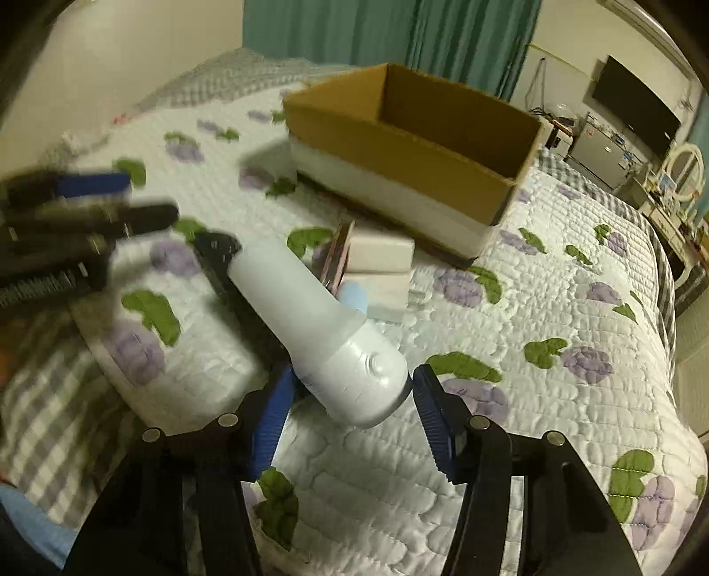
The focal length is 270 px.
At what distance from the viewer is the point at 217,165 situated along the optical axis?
0.818 feet

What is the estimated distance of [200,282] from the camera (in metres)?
0.17

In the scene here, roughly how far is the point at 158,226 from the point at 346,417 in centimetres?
12.9

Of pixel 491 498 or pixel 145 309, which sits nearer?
pixel 491 498

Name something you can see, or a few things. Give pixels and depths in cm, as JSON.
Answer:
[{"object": "open cardboard box", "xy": [411, 147], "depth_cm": 16.9}, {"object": "white flashlight-shaped cylinder", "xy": [328, 323], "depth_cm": 11.1}]

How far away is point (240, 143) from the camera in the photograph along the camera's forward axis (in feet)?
0.96

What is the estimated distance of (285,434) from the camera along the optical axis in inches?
4.88

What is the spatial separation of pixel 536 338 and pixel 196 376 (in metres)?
0.23

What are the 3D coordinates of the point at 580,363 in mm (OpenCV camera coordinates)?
(154, 45, 135)

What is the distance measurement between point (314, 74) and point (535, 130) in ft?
1.63

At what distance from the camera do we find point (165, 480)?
0.158 ft

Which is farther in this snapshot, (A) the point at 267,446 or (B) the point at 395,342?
(B) the point at 395,342

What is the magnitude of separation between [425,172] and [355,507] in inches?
8.21

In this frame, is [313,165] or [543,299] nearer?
[543,299]

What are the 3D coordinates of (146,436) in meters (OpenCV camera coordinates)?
(-0.064, 0.043, 0.058)

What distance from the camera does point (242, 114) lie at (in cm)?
32.8

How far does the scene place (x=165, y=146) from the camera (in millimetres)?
203

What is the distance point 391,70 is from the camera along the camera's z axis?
0.27m
